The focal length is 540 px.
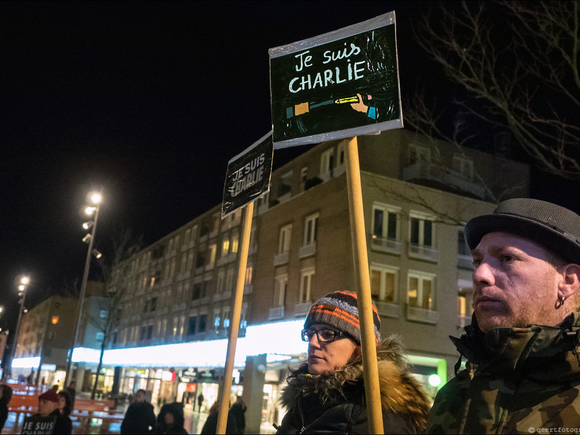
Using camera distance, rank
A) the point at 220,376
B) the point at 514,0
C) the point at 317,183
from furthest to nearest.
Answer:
1. the point at 220,376
2. the point at 317,183
3. the point at 514,0

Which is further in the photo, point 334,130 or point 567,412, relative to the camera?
point 334,130

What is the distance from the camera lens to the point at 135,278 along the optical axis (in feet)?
184

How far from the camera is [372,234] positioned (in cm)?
2244

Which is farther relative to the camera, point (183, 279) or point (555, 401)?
point (183, 279)

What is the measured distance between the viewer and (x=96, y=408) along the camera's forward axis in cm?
2325

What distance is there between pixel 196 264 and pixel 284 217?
15.8 meters

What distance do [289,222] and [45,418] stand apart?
20.4m

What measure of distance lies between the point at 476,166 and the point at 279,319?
12.9 metres

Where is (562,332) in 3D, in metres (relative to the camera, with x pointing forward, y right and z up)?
(1.53, 0.78, -0.33)

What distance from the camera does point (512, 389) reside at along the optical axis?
1.64 m

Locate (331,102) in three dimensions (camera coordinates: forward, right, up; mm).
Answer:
(2738, 214, 590)

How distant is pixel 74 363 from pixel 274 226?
39.8m

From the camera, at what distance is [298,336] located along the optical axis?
20498 mm

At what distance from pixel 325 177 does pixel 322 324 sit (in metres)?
24.0

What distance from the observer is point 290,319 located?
25298mm

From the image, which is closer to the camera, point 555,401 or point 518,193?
point 555,401

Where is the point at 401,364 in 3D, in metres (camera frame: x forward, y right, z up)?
(2.76, 0.57, -0.76)

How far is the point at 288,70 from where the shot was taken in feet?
9.82

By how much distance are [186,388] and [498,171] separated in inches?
1028

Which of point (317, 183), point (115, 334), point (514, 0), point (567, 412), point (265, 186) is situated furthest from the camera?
point (115, 334)

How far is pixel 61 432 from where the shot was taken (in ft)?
25.9

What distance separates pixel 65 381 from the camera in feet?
66.9
